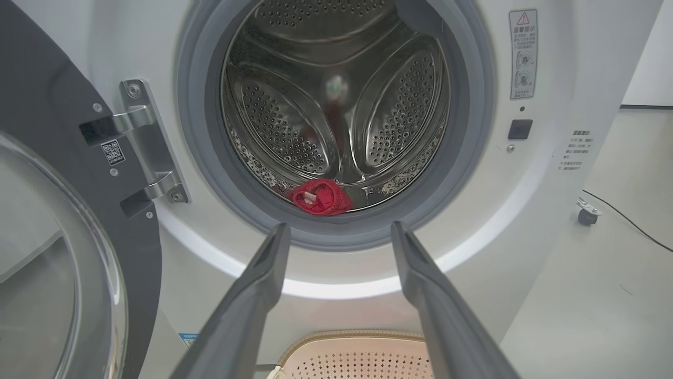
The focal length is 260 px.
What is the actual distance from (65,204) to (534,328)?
0.918m

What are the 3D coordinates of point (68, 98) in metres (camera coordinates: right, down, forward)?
(-0.206, -0.079, 0.184)

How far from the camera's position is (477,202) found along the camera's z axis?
1.042 feet

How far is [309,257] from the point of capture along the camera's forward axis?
1.232ft

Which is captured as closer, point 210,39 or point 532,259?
point 210,39

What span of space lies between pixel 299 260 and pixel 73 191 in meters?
0.257

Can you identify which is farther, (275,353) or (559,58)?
(275,353)

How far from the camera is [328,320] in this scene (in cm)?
42.8

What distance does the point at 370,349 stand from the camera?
441 mm

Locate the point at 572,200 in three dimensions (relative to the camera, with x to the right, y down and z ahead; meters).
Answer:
(0.280, -0.001, 0.294)

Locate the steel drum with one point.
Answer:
(284, 120)

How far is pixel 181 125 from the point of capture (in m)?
0.286

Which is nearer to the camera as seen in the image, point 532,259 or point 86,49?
point 86,49

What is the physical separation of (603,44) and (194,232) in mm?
493

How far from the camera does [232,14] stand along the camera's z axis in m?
0.239

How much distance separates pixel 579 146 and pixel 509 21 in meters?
0.149

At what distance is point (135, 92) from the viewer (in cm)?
25.0

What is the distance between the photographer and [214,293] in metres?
0.399
